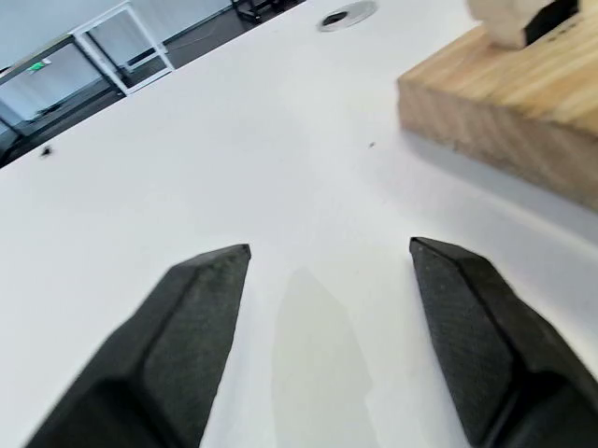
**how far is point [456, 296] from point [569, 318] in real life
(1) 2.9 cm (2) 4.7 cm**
(2) 4.7 cm

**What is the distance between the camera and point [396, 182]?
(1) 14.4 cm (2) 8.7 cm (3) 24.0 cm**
(1) 14.4 cm

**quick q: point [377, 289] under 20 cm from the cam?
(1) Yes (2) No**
(1) Yes

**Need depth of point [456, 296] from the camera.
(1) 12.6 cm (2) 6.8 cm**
(2) 6.8 cm

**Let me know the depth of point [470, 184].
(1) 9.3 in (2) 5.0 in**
(2) 5.0 in

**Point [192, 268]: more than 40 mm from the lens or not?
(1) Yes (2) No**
(1) Yes

